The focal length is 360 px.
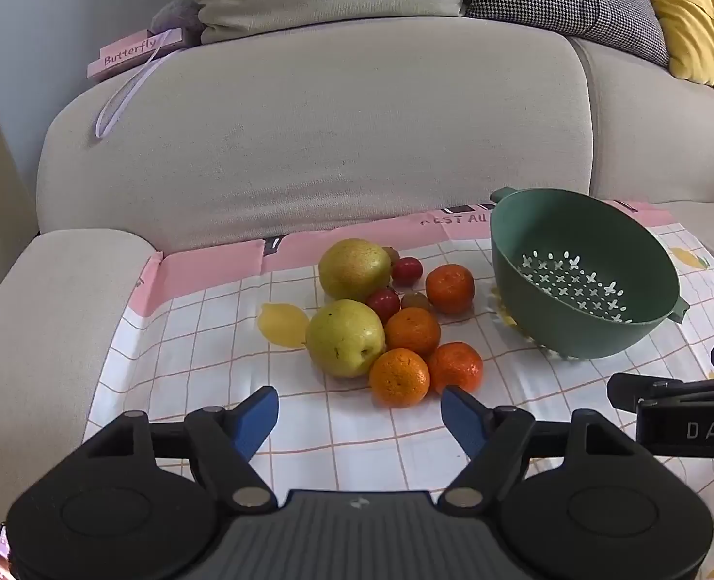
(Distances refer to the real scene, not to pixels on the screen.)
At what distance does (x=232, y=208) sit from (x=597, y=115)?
611mm

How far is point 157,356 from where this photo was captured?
0.341m

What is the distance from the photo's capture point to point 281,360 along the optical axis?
0.309m

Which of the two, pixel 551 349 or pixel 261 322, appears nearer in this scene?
pixel 551 349

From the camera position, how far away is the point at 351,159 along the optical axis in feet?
1.524

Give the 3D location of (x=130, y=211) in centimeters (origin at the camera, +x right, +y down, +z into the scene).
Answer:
(-34.4, -12.2, 46.2)

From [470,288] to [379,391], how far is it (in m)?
0.127

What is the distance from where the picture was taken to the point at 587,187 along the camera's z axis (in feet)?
1.708

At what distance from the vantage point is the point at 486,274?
364mm

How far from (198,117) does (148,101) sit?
92 mm

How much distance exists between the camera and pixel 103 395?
0.309 metres

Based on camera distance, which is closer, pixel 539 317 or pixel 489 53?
pixel 539 317

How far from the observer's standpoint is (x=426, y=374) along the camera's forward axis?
0.258 meters

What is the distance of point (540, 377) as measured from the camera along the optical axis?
26.9cm

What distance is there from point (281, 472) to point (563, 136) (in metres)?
0.591

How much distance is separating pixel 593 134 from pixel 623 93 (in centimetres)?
12.2

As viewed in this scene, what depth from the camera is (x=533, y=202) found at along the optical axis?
1.122ft

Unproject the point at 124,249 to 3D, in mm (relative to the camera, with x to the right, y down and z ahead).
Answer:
(-345, -63, 454)

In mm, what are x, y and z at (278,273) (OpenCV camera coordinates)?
(-89, -20, 402)

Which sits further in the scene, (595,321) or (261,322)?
(261,322)

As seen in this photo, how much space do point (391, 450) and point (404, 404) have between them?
3.6 cm

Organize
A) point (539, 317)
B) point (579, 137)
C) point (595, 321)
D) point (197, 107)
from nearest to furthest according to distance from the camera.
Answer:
point (595, 321) → point (539, 317) → point (197, 107) → point (579, 137)

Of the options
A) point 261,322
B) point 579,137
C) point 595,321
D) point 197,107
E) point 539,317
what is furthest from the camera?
point 579,137
